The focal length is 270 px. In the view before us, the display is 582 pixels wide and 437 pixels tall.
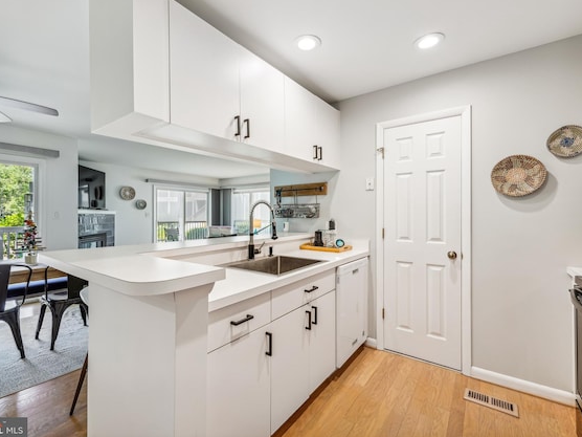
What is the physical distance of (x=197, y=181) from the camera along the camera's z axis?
24.2 feet

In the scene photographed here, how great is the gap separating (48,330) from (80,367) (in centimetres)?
105

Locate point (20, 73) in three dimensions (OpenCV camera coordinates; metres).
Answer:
(-2.26, -1.21, 2.24)

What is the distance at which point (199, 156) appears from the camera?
477 centimetres

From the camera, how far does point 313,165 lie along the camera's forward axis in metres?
2.38

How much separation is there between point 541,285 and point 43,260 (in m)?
2.88

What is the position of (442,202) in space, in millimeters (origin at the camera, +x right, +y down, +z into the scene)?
(1202, -125, 2148)

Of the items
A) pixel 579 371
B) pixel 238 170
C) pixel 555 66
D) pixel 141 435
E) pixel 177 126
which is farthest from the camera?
pixel 238 170

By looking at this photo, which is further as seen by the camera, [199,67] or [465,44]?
[465,44]

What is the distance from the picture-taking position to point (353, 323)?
2.19 meters

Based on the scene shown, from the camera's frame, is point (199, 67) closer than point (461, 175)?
Yes

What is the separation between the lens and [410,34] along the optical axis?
66.1 inches

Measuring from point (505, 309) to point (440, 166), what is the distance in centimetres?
114

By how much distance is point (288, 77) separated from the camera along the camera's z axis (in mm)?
2068

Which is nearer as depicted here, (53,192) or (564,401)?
(564,401)

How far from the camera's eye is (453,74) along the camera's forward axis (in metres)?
2.10

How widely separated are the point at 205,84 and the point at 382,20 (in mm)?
1088

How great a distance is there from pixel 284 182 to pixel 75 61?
6.61ft

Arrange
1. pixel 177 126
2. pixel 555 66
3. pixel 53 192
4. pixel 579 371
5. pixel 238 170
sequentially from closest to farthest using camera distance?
pixel 177 126, pixel 579 371, pixel 555 66, pixel 53 192, pixel 238 170

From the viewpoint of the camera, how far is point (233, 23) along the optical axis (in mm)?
1578

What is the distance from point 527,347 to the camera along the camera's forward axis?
1.87 meters

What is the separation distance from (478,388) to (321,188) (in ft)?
6.52

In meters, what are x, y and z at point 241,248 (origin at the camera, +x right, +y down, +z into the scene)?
(-0.36, 0.22, 1.97)
